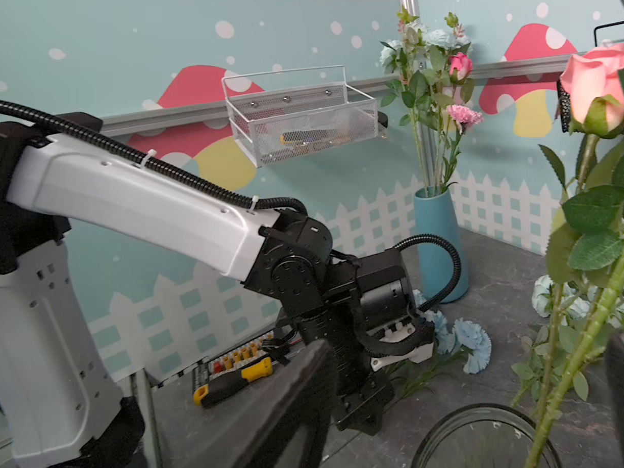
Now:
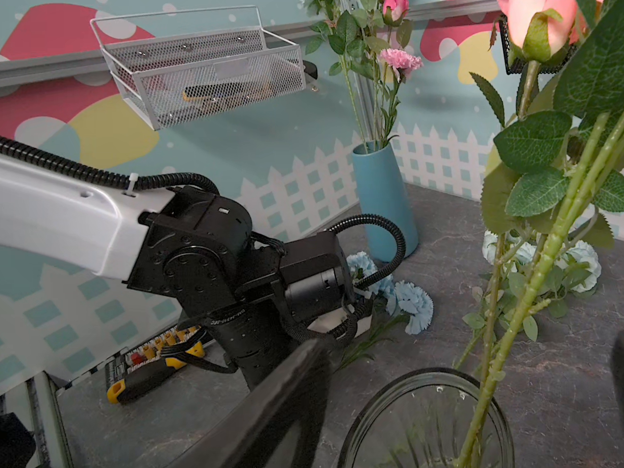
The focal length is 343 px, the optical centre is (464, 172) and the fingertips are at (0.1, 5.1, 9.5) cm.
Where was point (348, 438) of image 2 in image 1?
[415, 458]
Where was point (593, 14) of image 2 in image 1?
out of view
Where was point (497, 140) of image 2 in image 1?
[564, 205]
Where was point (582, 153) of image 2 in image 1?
out of view
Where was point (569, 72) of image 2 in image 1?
out of view
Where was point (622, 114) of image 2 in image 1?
out of view
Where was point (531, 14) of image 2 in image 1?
[591, 98]
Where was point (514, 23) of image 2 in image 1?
[576, 102]
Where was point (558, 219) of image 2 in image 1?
[614, 275]
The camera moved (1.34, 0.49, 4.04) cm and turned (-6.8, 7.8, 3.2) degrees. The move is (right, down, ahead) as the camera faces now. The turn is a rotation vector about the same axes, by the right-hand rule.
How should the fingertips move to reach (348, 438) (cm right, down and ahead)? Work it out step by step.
In image 1: (415, 458)
Lens distortion: small
Corrected for the turn = (415, 458) rotated by (6.8, -7.8, -3.2) degrees = (387, 404)
Disparity in x = 387 − 348 = 39 px
Pixels from centre = 387 − 464 = -77 px
Depth = (focal length × move right − pixels from centre × move ahead) / disparity = (343 × 1.34 − (-77) × 4.04) / 39 = (459.62 − (-311.08)) / 39 = 770.7 / 39 = 19.8 cm
Right of the camera ≈ -6.7 cm
Down from the camera ≈ 14.3 cm
Offset = (right, down, depth) − fingertips = (-6.7, 14.3, 19.8) − (0.1, 5.1, 9.5) = (-6.8, 9.2, 10.3) cm
Between the fingers? no
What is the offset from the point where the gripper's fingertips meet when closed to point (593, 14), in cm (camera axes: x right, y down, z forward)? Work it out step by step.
In image 1: out of view, so can't triangulate
Depth ≈ 12.9 cm
Right of the camera ≈ 4.9 cm
Down from the camera ≈ -5.5 cm
Offset = (right, down, depth) − fingertips = (4.9, -5.5, 12.9) − (0.1, 5.1, 9.5) = (4.8, -10.6, 3.4) cm
Between the fingers? no
